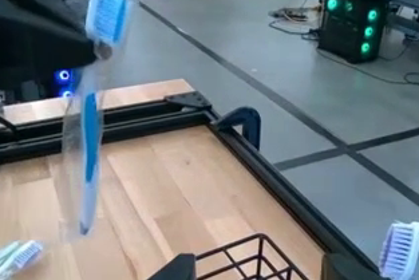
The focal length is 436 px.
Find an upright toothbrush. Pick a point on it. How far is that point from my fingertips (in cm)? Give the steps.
Where the fingertips would meet: pixel (265, 272), depth ≈ 10.9 cm
Upright toothbrush: pixel (399, 251), depth ≈ 22.6 cm
Ahead = object depth − fingertip depth = 22.6 − 10.9 = 11.7 cm
Right of the fingertips ≈ 8.2 cm
Down from the fingertips ≈ 0.9 cm
Total distance = √(ahead² + right² + down²) = √(11.7² + 8.2² + 0.9²) = 14.3 cm
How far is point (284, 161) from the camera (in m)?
2.20
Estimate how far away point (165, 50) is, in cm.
349.7
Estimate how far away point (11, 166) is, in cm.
57.7
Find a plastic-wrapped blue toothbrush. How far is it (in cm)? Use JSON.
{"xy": [91, 102], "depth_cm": 23.9}
